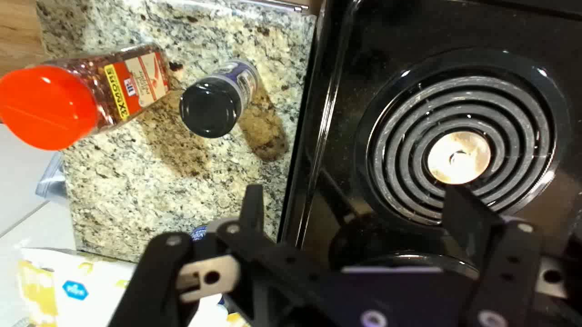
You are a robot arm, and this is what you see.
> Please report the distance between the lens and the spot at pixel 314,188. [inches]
13.2 in
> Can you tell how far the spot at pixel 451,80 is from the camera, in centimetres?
27.4 cm
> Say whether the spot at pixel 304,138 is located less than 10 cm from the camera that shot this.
No
